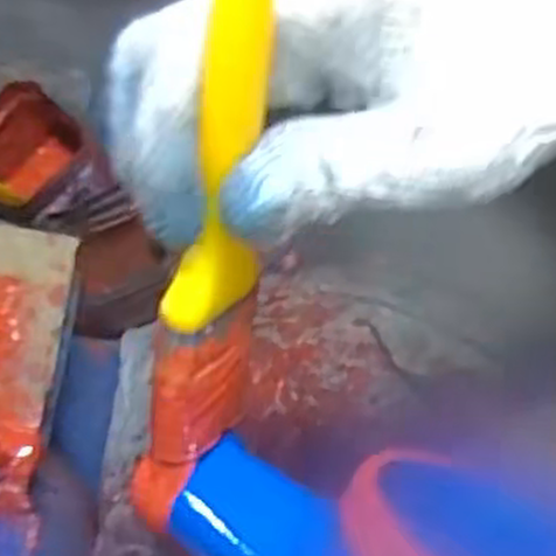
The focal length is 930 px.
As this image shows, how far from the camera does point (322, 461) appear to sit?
706mm

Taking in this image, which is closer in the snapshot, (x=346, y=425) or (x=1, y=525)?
(x=1, y=525)

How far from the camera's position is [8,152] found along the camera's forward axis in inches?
29.95

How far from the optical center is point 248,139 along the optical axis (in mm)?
235

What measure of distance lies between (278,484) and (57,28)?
711mm

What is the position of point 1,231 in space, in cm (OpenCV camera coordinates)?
(-14.5, -2.3, 52.4)

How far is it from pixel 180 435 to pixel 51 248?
264 millimetres

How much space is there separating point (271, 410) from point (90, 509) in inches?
5.95

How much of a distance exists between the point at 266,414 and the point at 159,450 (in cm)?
44.2

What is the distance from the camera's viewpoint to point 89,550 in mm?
685

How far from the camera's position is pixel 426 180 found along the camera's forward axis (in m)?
0.24

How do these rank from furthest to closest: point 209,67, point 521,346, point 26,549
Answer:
1. point 521,346
2. point 26,549
3. point 209,67

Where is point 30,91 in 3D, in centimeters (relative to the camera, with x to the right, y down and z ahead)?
(-17.9, -13.5, 73.5)

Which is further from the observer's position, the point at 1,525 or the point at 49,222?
the point at 49,222

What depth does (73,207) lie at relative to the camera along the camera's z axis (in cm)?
70.7

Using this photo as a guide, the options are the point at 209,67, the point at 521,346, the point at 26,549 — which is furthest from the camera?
the point at 521,346

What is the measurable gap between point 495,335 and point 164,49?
480mm

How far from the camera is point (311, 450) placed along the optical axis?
0.71m

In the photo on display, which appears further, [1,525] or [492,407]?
[492,407]

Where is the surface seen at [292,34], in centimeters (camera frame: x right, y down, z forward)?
(0.4, -5.8, 23.1)

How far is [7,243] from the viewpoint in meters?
0.52

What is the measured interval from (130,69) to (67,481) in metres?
0.50

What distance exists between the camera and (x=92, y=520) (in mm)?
693
